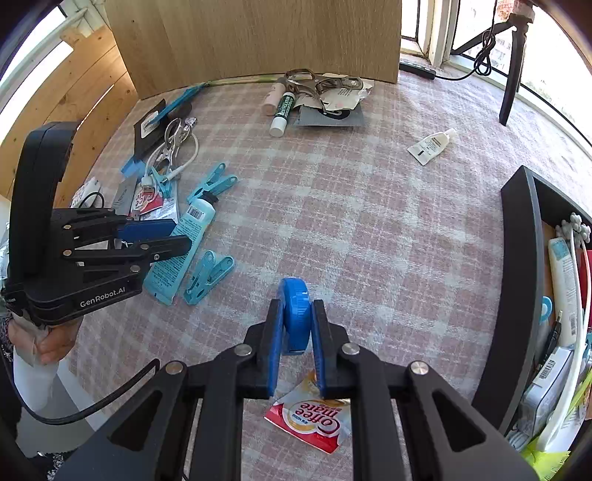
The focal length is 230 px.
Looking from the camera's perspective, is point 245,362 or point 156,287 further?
point 156,287

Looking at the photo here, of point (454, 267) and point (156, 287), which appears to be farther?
point (156, 287)

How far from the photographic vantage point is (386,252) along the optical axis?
16.9 cm

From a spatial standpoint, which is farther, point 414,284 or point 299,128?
point 299,128

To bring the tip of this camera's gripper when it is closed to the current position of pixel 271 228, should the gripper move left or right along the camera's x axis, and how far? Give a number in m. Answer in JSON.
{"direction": "left", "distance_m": 0.023}

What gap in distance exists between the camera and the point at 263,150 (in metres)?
0.223

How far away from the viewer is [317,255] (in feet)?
0.583

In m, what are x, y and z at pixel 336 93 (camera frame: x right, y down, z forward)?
(0.044, -0.175, 0.215)

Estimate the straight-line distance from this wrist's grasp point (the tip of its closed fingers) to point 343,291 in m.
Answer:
0.050

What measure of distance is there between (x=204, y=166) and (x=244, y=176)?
0.059m

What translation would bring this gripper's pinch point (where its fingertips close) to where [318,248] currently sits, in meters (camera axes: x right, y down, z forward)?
(0.016, -0.035, 0.050)

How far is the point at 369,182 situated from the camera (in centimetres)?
19.0

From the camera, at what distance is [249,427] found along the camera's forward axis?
0.461 feet

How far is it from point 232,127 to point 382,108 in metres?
0.184

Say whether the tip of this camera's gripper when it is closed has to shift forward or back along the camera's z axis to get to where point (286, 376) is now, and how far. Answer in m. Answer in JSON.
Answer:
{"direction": "forward", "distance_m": 0.023}

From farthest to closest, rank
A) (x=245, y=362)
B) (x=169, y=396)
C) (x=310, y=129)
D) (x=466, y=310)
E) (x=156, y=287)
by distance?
1. (x=310, y=129)
2. (x=156, y=287)
3. (x=466, y=310)
4. (x=245, y=362)
5. (x=169, y=396)

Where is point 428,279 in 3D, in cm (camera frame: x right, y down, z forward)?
(10.3, 2.5, 15.6)

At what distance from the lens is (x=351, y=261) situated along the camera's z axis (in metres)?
0.172

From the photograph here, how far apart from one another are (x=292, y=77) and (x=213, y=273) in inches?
10.21

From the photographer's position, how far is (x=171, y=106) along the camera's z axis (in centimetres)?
26.4

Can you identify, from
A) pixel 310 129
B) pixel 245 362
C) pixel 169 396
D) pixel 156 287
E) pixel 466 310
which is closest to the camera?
pixel 169 396

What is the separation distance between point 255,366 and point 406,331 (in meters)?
0.123

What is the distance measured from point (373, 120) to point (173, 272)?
25.4 centimetres

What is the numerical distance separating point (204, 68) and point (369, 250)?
40.0 centimetres

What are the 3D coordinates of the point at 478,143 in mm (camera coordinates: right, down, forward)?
(214, -123, 184)

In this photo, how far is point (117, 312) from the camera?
0.197 metres

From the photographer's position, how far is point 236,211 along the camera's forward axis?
205 mm
